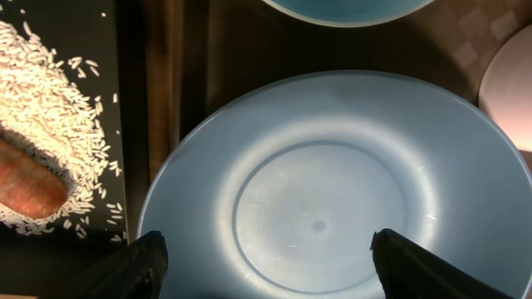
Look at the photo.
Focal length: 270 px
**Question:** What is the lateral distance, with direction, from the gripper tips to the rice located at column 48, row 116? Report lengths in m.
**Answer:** 0.132 metres left.

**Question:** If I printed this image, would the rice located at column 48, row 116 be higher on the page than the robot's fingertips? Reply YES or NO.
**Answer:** YES.

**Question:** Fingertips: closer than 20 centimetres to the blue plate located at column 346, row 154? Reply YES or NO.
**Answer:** YES.

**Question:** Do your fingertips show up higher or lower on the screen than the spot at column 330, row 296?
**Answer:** Higher.

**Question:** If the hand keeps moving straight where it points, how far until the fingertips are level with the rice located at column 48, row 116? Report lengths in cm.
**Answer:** 8.3 centimetres.

